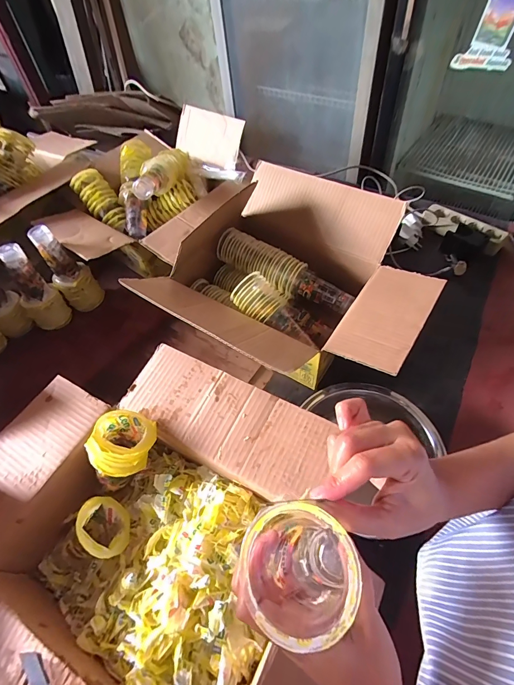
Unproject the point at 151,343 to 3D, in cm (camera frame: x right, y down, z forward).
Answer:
(-22.7, 0.3, 75.2)

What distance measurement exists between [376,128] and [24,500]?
4.030 feet

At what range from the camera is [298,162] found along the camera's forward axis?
141.1cm

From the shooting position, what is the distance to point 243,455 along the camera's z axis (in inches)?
18.16

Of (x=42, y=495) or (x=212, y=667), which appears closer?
(x=212, y=667)

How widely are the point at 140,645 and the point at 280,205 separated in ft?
2.464

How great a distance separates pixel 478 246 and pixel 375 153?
1.754ft

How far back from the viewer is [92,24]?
156.0 cm

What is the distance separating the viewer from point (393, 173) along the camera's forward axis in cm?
119.1

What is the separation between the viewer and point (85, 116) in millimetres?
1172

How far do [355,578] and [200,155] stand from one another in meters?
1.039

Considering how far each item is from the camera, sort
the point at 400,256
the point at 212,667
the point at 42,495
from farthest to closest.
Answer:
the point at 400,256 → the point at 42,495 → the point at 212,667

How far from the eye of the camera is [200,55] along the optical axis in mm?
1627

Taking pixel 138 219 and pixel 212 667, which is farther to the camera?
pixel 138 219

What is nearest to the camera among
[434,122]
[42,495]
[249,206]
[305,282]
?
[42,495]

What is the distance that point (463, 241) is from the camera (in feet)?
2.712

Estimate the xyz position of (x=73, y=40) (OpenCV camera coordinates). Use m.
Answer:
(-0.823, -1.360, 1.564)

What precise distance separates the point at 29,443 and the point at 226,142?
814mm

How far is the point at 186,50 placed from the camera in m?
1.623

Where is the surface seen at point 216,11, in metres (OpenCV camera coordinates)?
(-0.121, -0.988, 1.037)

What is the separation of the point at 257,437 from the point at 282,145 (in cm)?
124.5

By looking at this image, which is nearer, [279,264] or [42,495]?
[42,495]

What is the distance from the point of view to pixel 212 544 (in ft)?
1.375
